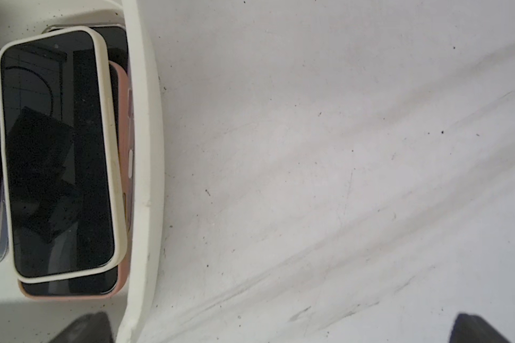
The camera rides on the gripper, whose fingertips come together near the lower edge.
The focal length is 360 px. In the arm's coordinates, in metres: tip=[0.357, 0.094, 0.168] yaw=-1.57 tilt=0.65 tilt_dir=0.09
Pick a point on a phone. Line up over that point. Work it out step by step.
Phone: pixel (58, 129)
Going straight down, the gripper lands at: (299, 255)
Error right in the image ≈ -0.156 m
Error up in the image ≈ 0.076 m
Image right, in the arm's axes = (cos(yaw), sin(yaw)) = (cos(-1.57), sin(-1.57)) = (0.001, -1.000)
Image up, in the arm's axes = (-sin(yaw), cos(yaw)) = (1.000, 0.001)
Move = error right · image right + error up · image up = -0.156 · (0.001, -1.000) + 0.076 · (1.000, 0.001) = (0.076, 0.156) m
Target = tip + move = (0.357, 0.094) + (0.076, 0.156) = (0.433, 0.250) m
Distance to move = √(0.076² + 0.156²) = 0.174 m
Lined up before moving (within 0.02 m)? 0.174 ≥ 0.02, so no
